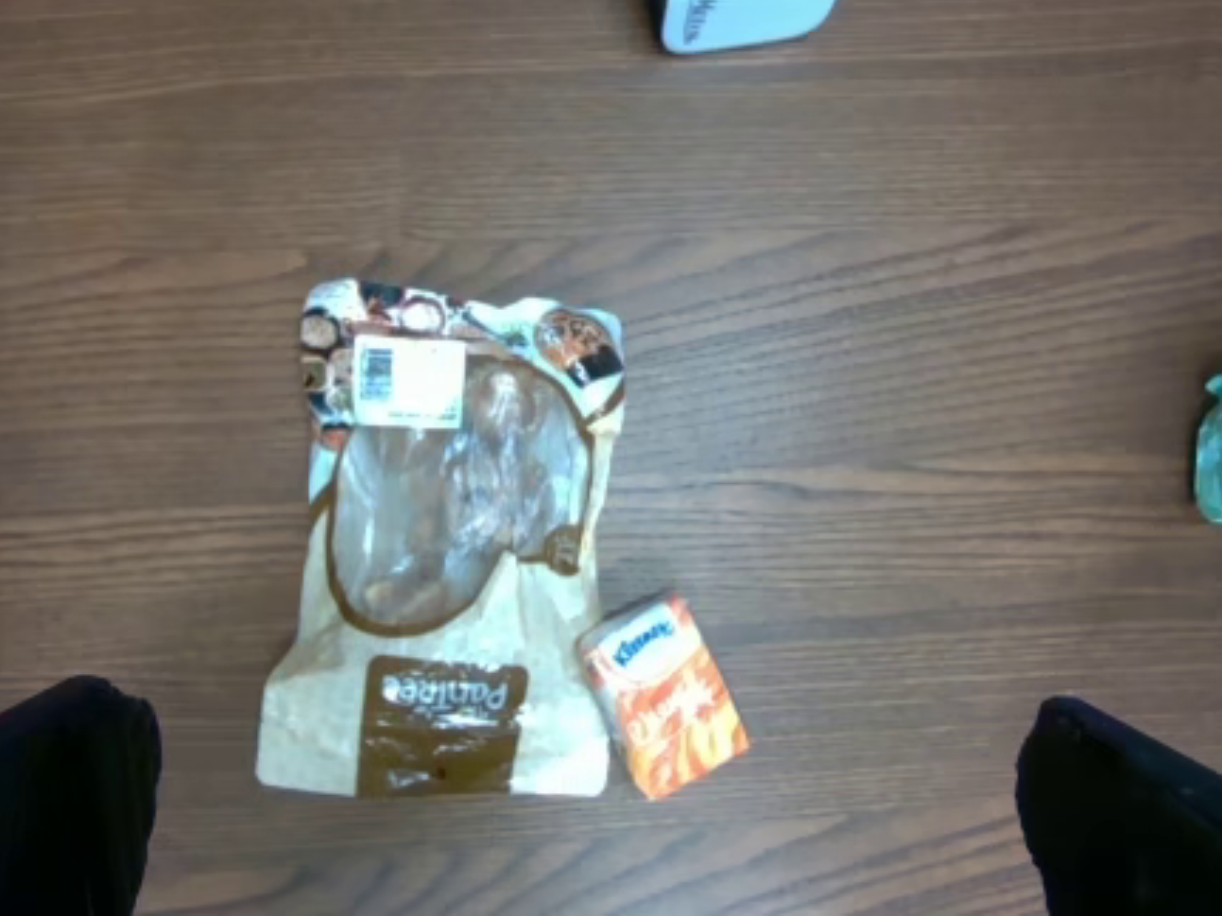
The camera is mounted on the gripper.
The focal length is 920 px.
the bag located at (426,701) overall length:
22.0 cm
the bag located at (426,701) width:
13.1 cm
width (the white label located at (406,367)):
4.9 cm
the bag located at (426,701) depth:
39.3 cm
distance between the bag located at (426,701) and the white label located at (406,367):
14.5 cm
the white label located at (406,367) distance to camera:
41.0 cm
